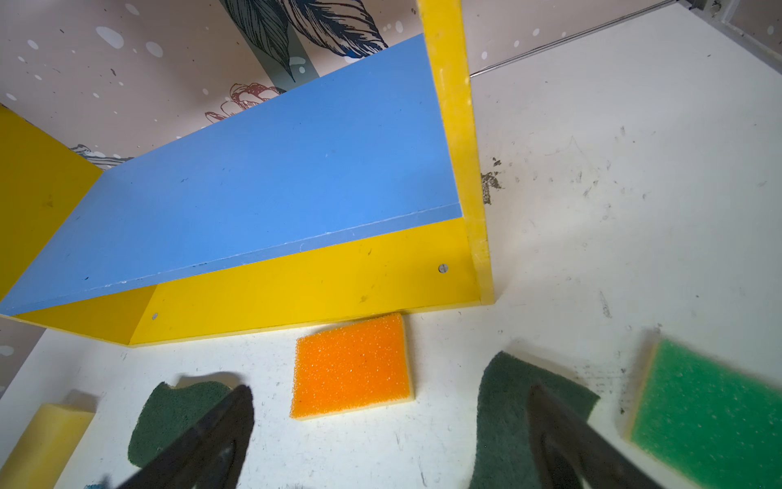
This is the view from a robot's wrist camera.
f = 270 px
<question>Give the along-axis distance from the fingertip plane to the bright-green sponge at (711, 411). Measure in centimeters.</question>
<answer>approximately 4.2 centimeters</answer>
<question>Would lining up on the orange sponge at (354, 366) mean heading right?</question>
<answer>nope</answer>
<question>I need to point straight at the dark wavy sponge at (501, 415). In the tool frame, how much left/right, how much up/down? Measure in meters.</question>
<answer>0.078 meters right, then 0.101 meters down</answer>
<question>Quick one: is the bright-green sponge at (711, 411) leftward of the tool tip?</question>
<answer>nope</answer>
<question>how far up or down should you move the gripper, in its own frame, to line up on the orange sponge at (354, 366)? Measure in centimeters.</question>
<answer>12.1 centimeters down</answer>
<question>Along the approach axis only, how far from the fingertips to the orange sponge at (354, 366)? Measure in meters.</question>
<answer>approximately 0.115 meters</answer>
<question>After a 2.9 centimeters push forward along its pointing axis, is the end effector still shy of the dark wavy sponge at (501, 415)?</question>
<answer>yep</answer>
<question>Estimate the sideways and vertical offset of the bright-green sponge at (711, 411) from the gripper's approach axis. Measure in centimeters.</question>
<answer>19.0 centimeters right, then 6.8 centimeters down</answer>
